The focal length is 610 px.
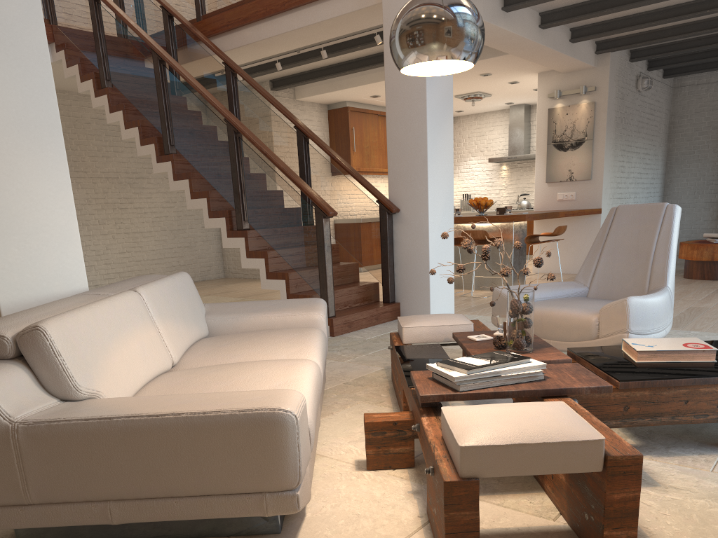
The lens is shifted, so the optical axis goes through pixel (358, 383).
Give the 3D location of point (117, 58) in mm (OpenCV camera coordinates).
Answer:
(-2511, -3375, 6355)

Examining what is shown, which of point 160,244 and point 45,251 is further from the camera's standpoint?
point 160,244

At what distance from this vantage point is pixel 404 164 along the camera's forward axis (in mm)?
5595

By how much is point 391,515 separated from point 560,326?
1924 millimetres

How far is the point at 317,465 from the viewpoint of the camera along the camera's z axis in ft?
8.57

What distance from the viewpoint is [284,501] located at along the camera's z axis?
176 centimetres

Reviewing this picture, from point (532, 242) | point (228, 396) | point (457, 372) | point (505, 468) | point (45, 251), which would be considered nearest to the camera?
point (505, 468)

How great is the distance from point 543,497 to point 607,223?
2.55m

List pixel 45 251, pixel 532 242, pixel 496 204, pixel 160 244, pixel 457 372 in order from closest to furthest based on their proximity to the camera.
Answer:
pixel 457 372 → pixel 45 251 → pixel 532 242 → pixel 160 244 → pixel 496 204

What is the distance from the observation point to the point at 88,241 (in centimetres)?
907

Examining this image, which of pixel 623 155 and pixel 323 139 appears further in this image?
pixel 323 139

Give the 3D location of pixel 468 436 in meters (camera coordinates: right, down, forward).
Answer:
(0.31, 0.15, 1.72)

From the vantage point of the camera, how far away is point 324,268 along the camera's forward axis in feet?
17.0

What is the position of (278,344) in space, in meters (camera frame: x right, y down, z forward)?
(-0.40, -0.19, 2.99)

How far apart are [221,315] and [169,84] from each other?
359 cm

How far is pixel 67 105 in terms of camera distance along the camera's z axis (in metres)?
8.59

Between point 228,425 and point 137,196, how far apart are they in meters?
9.00

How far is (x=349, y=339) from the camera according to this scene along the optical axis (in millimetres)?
5170

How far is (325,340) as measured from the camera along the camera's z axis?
338 centimetres

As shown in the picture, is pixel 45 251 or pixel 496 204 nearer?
pixel 45 251

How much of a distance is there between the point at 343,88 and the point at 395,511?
8531 mm

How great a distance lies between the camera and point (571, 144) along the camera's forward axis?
8.60 metres

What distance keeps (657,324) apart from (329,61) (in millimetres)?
6823
